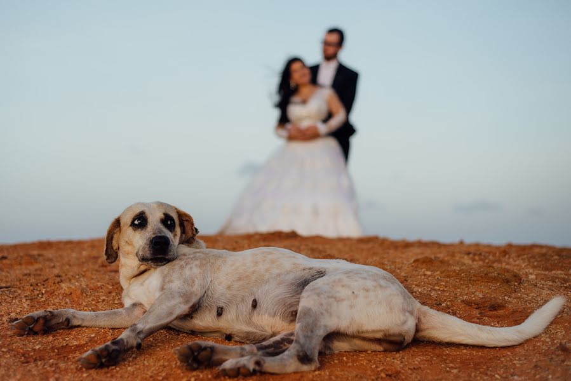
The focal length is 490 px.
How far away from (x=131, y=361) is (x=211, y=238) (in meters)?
6.58

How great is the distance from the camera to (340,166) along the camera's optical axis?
543 inches

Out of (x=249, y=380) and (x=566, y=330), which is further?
(x=566, y=330)

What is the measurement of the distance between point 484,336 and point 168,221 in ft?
9.71

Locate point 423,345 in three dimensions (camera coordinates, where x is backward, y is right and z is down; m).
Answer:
(-4.19, 1.17, 1.31)

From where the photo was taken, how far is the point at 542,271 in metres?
7.19

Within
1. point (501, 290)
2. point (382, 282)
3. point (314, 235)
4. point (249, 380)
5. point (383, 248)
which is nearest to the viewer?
point (249, 380)

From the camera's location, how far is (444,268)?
661 cm

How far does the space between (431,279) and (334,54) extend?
32.8ft

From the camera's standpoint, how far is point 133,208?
4711 mm

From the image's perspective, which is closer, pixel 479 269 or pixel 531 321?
pixel 531 321

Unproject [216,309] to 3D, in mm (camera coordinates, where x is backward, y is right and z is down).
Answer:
(-4223, -587, 1019)

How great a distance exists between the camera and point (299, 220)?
13062 millimetres

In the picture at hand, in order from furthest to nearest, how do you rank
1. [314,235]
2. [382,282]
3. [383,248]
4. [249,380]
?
[314,235]
[383,248]
[382,282]
[249,380]

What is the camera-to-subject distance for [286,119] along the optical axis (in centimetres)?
1423

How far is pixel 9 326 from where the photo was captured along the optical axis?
4660 mm

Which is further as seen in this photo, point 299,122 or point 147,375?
point 299,122

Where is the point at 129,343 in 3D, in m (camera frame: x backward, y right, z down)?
(-3.79, -1.20, 1.18)

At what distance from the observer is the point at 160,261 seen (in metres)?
4.46

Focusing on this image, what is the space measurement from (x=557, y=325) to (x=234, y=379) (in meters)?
3.09

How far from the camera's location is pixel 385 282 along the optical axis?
394cm

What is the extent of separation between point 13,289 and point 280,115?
9.44 metres

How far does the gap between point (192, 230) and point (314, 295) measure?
1.72 metres
